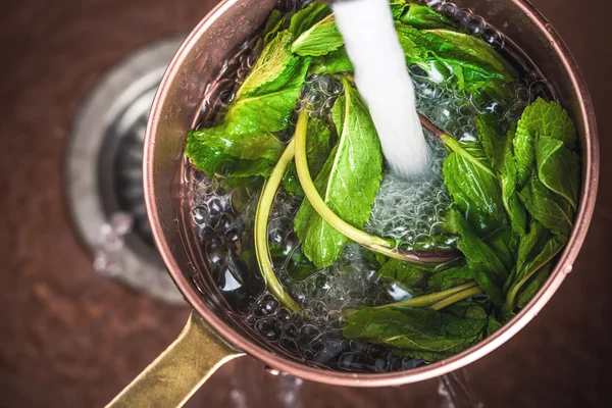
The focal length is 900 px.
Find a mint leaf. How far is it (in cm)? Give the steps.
Position in the image: (343, 182)
Endpoints: (320, 267), (357, 92)
Size in the image = √((357 - 320)² + (267 - 92)²) = 179 px
Actual size ≈ 5.4 cm
Depth = focal length · actual size / size in the image = 900 · 5.4 / 179 = 27.2 cm
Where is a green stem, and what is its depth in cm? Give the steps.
Position in the image: (263, 230)
Endpoints: (275, 297), (292, 140)
Size in the image = √((292 - 275)² + (297 - 140)²) = 158 px
Actual size ≈ 4.9 cm
Depth = focal length · actual size / size in the image = 900 · 4.9 / 158 = 27.9 cm
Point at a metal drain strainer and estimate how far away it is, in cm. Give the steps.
Position in the image: (119, 172)
Endpoints: (119, 281), (123, 60)
Size in the image = √((123 - 119)² + (281 - 60)²) = 221 px
Actual size ≈ 9.9 cm
Depth = focal length · actual size / size in the image = 900 · 9.9 / 221 = 40.3 cm
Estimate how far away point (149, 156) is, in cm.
25.8
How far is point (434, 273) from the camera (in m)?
0.281
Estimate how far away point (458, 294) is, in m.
0.273
